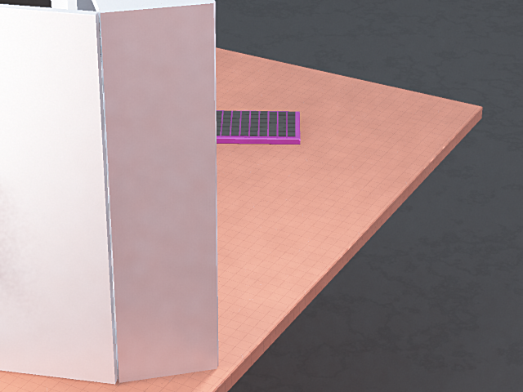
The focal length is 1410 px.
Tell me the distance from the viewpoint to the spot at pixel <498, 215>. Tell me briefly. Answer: Looks like 3.90 metres.
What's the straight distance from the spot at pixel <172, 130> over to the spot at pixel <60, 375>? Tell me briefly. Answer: Somewhere around 0.45 metres.
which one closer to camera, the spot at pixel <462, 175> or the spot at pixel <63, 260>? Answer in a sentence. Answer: Pretty sure it's the spot at pixel <63, 260>.
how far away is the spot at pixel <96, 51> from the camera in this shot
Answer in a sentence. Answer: The spot at pixel <96, 51> sits about 1.87 metres away.
